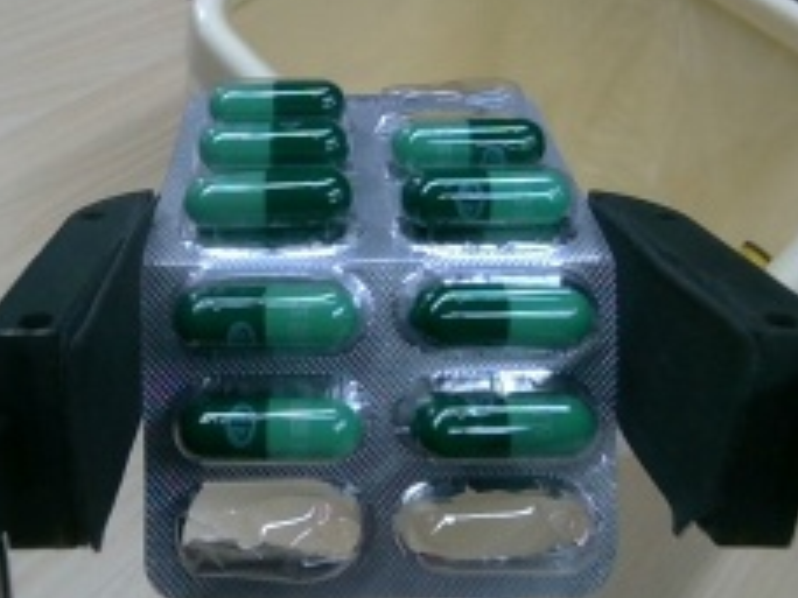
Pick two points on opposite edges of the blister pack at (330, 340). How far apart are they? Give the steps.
True size ≈ 5.3 cm
Edge pixels: (145, 340), (614, 340)
Size in the image = 614 - 145 = 469 px
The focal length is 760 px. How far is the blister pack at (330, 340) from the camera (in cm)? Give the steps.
Depth = focal length · true size / size in the image = 760 · 5.3 / 469 = 8.6 cm
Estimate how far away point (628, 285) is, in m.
0.087
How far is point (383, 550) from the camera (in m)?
0.082
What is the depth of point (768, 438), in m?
0.070
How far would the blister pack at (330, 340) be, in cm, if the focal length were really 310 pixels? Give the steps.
Depth = focal length · true size / size in the image = 310 · 5.3 / 469 = 3.5 cm
